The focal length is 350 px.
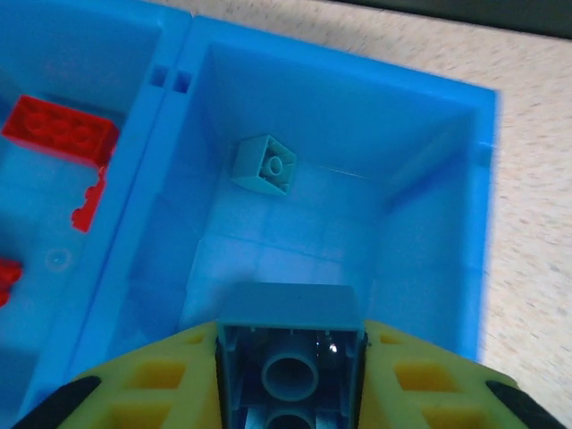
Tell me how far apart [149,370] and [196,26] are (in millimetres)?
152

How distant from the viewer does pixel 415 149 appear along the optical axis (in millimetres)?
208

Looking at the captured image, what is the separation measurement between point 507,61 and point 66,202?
38.7 cm

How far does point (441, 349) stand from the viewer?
73mm

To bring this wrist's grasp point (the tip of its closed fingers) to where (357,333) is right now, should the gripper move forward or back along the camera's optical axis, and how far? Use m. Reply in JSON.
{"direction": "back", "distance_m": 0.020}

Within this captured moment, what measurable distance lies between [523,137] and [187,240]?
0.290m

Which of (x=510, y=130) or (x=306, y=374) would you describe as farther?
(x=510, y=130)

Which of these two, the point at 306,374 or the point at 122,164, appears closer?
the point at 306,374

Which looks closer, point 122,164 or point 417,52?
point 122,164

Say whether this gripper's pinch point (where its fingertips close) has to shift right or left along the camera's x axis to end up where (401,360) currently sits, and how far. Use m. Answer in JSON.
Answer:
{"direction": "right", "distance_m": 0.022}

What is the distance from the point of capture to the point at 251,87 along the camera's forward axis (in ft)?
0.614

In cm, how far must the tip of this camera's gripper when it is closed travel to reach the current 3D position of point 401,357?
3.3

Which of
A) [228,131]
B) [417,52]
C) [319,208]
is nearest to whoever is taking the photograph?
[228,131]

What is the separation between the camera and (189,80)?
15.8 centimetres

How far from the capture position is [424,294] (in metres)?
0.172

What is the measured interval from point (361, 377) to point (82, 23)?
0.652 ft

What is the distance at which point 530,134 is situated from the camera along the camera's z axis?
0.977 ft

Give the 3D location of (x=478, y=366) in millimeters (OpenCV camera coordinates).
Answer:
(37, 29, 66)

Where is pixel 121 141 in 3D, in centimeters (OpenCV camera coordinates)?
(-6.9, -3.0, 14.5)

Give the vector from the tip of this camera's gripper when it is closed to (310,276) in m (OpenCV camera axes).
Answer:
(0.016, 0.010, 0.153)

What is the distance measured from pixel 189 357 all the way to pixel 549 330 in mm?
292

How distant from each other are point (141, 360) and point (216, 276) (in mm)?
173

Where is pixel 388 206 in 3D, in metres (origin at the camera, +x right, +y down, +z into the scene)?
(0.075, -0.006, 0.254)

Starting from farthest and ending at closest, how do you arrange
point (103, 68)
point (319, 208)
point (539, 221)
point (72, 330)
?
1. point (539, 221)
2. point (319, 208)
3. point (103, 68)
4. point (72, 330)

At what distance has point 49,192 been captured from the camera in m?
0.243

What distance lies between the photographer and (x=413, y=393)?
5.8 cm

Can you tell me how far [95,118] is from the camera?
0.236 metres
